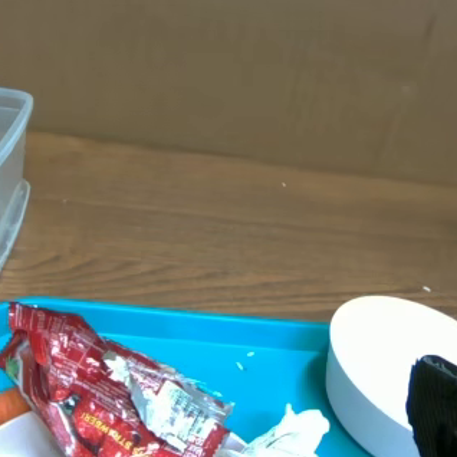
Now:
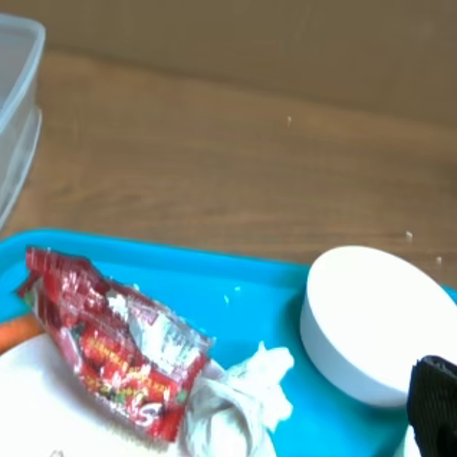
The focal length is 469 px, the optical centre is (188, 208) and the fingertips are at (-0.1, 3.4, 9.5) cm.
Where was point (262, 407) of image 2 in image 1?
out of view
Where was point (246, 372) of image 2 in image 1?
[275, 441]
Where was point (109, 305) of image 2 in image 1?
[107, 370]
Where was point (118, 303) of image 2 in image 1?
[117, 367]
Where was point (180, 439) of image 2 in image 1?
out of view
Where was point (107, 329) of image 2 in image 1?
[104, 402]
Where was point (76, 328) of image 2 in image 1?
[68, 402]
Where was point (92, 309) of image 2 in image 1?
[87, 378]
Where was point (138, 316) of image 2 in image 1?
[141, 384]
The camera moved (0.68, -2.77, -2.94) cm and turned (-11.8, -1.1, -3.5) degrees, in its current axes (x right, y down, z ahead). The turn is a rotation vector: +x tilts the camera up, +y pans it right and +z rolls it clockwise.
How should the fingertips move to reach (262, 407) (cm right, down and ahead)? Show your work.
Match in image 1: out of view, so can't triangulate
Depth by eye ≈ 24.7 cm
Right of the camera = (x - centre x) × depth / focal length = (262 - 188) × 24.7 / 469 = 3.9 cm
Down from the camera = (y - centre y) × depth / focal length = (407 - 208) × 24.7 / 469 = 10.5 cm
Offset = (right, down, depth) - fingertips = (3.9, 10.5, 24.7) - (-0.1, 3.4, 9.5) = (4.0, 7.1, 15.2) cm
Between the fingers? no
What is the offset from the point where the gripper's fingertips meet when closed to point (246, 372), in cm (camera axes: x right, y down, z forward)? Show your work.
Match in image 1: (275, 441)
Lens distortion: small
Corrected for the turn = (275, 441) rotated by (11.8, 1.1, 3.5) degrees = (267, 336)
Disparity in y = 336 - 372 = -36 px
Pixels from centre = 336 - 208 = 128 px
Depth = (focal length × move down - pixels from centre × move ahead) / disparity = (469 × (-2.77) - 128 × (-2.94)) / (-36) = (-1299.13 - (-376.32)) / (-36) = -922.81 / (-36) = 25.6 cm
Right of the camera = (x - centre x) × depth / focal length = (246 - 188) × 25.6 / 469 = 3.2 cm
Down from the camera = (y - centre y) × depth / focal length = (372 - 208) × 25.6 / 469 = 9.0 cm
Offset = (right, down, depth) - fingertips = (3.2, 9.0, 25.6) - (-0.1, 3.4, 9.5) = (3.3, 5.6, 16.1) cm
Between the fingers? no
